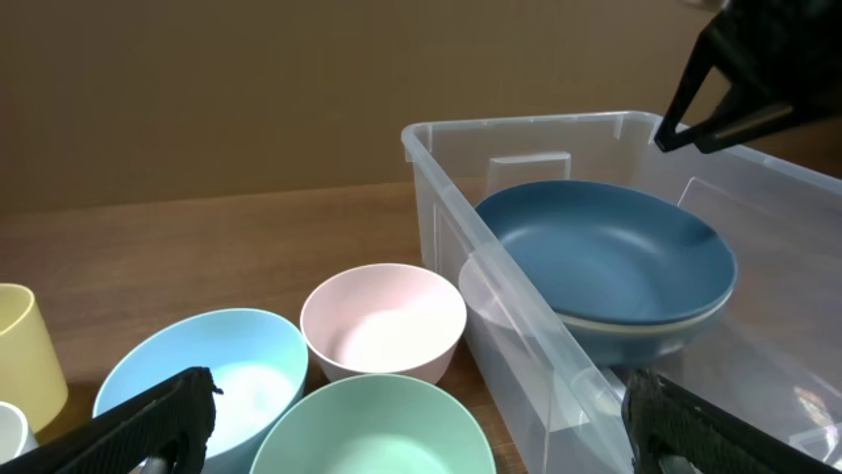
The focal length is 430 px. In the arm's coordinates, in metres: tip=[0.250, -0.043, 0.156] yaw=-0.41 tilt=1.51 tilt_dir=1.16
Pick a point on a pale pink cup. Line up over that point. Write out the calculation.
Pale pink cup: at (384, 315)
Where the gripper would land: below the image
Error right in the image ≈ -0.029 m
Error up in the image ≈ 0.214 m
Image right, in the arm's axes = (cos(yaw), sin(yaw)) = (cos(-0.41), sin(-0.41)) = (0.917, -0.399)
Image up, in the arm's axes = (-sin(yaw), cos(yaw)) = (0.399, 0.917)
Move = error right × image right + error up × image up = -0.029 × (0.917, -0.399) + 0.214 × (0.399, 0.917) = (0.059, 0.208) m
Target = tip + move = (0.250, -0.043) + (0.059, 0.208) = (0.309, 0.165) m
Distance to move = √(0.059² + 0.208²) = 0.216 m
Lined up before the move (within 0.02 m)? 0.216 ≥ 0.02, so no
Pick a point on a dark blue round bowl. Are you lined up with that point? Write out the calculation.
Dark blue round bowl: at (624, 261)
Where the gripper would land: below the image
Error right in the image ≈ 0.188 m
Error up in the image ≈ 0.264 m
Image right, in the arm's axes = (cos(yaw), sin(yaw)) = (cos(-0.41), sin(-0.41)) = (0.917, -0.399)
Image up, in the arm's axes = (-sin(yaw), cos(yaw)) = (0.399, 0.917)
Move = error right × image right + error up × image up = 0.188 × (0.917, -0.399) + 0.264 × (0.399, 0.917) = (0.278, 0.167) m
Target = tip + move = (0.250, -0.043) + (0.278, 0.167) = (0.528, 0.124) m
Distance to move = √(0.278² + 0.167²) = 0.324 m
Lined up (within 0.02 m)? 0.324 ≥ 0.02, so no
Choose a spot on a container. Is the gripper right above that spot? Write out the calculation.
Container: at (761, 368)
Where the gripper would land: below the image
Error right in the image ≈ 0.261 m
Error up in the image ≈ 0.165 m
Image right, in the arm's axes = (cos(yaw), sin(yaw)) = (cos(-0.41), sin(-0.41)) = (0.917, -0.399)
Image up, in the arm's axes = (-sin(yaw), cos(yaw)) = (0.399, 0.917)
Move = error right × image right + error up × image up = 0.261 × (0.917, -0.399) + 0.165 × (0.399, 0.917) = (0.305, 0.047) m
Target = tip + move = (0.250, -0.043) + (0.305, 0.047) = (0.555, 0.004) m
Distance to move = √(0.305² + 0.047²) = 0.309 m
Lined up (within 0.02 m)? 0.309 ≥ 0.02, so no
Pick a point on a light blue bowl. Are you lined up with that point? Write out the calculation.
Light blue bowl: at (244, 342)
Where the gripper would land: below the image
Error right in the image ≈ -0.129 m
Error up in the image ≈ 0.169 m
Image right, in the arm's axes = (cos(yaw), sin(yaw)) = (cos(-0.41), sin(-0.41)) = (0.917, -0.399)
Image up, in the arm's axes = (-sin(yaw), cos(yaw)) = (0.399, 0.917)
Move = error right × image right + error up × image up = -0.129 × (0.917, -0.399) + 0.169 × (0.399, 0.917) = (-0.051, 0.206) m
Target = tip + move = (0.250, -0.043) + (-0.051, 0.206) = (0.199, 0.163) m
Distance to move = √((-0.051)² + 0.206²) = 0.212 m
Lined up (within 0.02 m)? 0.212 ≥ 0.02, so no
